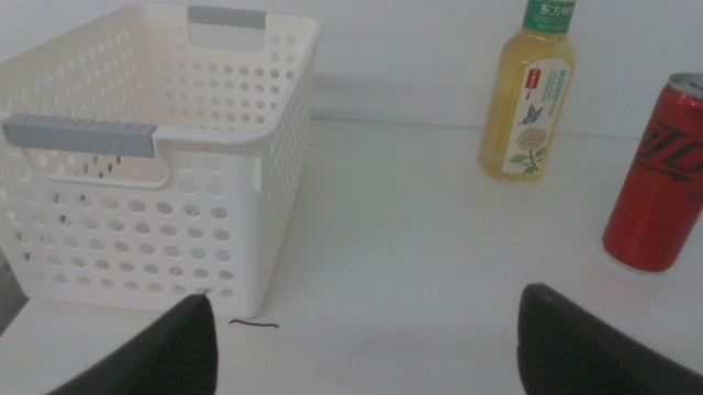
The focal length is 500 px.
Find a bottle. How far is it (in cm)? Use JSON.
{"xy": [538, 56], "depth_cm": 44.6}
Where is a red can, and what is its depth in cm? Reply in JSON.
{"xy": [655, 214], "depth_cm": 37.3}
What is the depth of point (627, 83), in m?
0.60
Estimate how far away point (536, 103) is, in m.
0.47
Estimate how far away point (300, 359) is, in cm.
31.4
